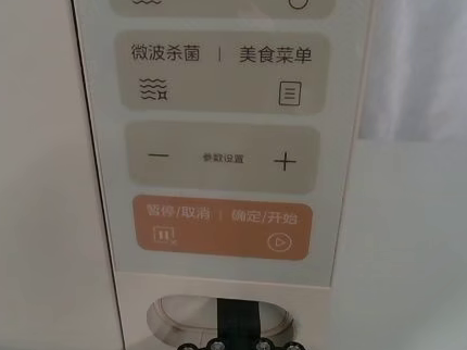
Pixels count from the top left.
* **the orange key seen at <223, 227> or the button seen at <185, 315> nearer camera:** The orange key
